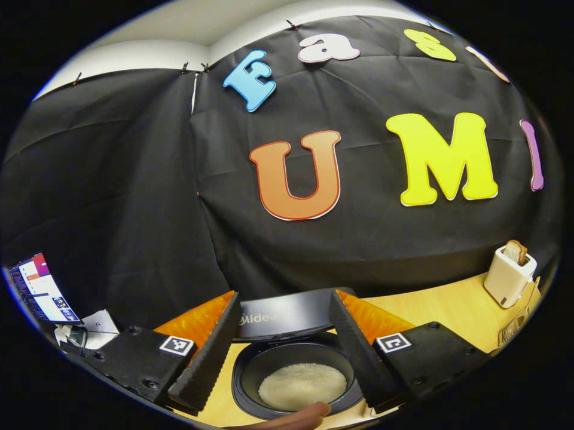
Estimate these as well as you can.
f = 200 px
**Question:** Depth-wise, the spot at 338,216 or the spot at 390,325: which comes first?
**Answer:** the spot at 390,325

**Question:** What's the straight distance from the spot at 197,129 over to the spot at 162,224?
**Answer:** 49 centimetres

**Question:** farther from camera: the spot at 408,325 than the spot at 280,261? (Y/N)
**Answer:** N

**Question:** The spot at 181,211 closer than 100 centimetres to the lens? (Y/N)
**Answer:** Y

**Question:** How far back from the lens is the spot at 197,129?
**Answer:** 71 centimetres

